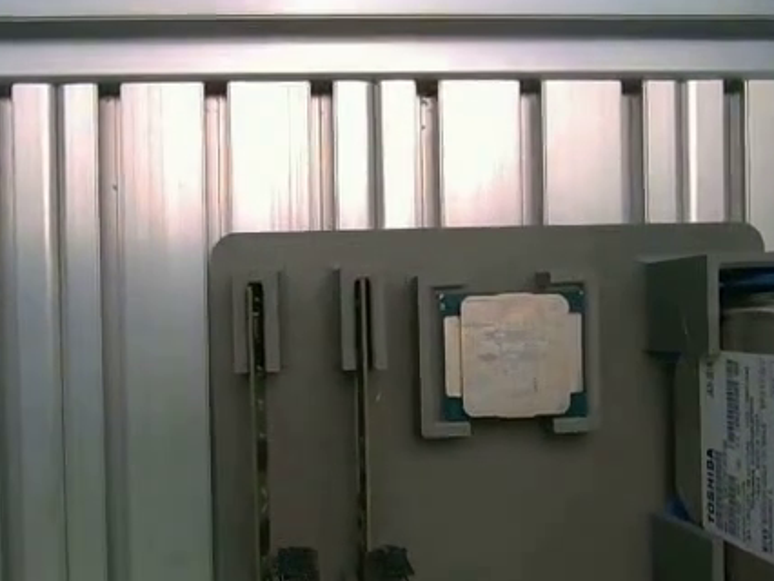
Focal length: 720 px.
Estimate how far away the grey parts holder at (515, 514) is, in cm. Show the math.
Real span ≈ 16.9 cm
Edges: (214, 462), (668, 452)
Apparent span = sqrt((668 - 214)^2 + (462 - 452)^2) = 454 px
Distance = focal length * real span / apparent span = 720 * 16.9 / 454 = 26.8 cm
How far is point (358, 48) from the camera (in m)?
0.27
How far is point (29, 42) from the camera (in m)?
0.27
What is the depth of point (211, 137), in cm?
27.2
